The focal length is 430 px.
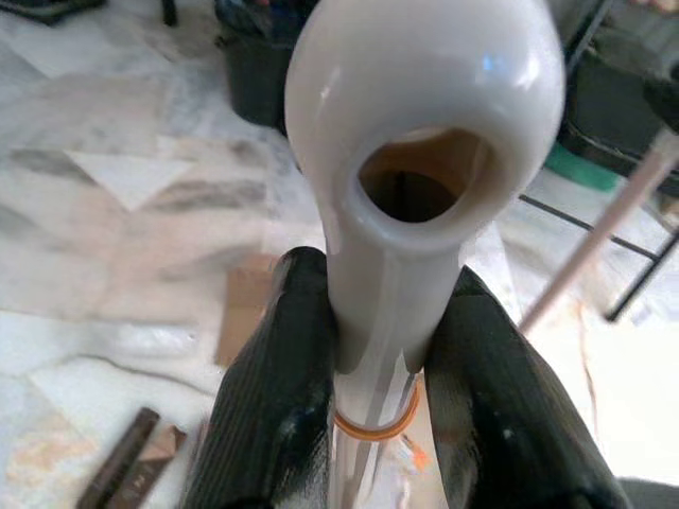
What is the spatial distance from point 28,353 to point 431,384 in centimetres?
90.0

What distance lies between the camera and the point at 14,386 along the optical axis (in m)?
0.723

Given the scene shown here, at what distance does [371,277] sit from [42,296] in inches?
37.57

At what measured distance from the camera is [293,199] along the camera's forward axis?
1048 millimetres

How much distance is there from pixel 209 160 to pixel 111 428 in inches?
24.83

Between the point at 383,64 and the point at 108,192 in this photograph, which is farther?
the point at 108,192

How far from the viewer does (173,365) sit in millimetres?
788

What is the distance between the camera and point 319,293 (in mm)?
77

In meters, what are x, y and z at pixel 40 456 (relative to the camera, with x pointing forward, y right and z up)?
(0.675, -0.475, -0.319)

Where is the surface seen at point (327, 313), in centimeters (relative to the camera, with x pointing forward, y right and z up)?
(7.4, -0.3, -1.0)

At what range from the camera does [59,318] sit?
0.801m

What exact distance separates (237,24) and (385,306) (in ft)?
3.559

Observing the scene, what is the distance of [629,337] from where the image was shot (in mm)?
1027

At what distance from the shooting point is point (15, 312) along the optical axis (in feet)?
2.606

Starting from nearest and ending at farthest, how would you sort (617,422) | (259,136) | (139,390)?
1. (139,390)
2. (617,422)
3. (259,136)

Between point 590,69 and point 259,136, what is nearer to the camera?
point 590,69

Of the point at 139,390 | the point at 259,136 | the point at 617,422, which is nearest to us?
the point at 139,390

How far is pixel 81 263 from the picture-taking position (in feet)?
2.834

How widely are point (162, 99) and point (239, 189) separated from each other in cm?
37.5

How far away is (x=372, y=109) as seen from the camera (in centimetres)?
6.3

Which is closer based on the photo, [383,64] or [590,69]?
[383,64]

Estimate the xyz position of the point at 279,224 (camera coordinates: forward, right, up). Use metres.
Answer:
(0.999, -0.152, 0.064)

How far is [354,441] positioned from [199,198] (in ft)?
3.158
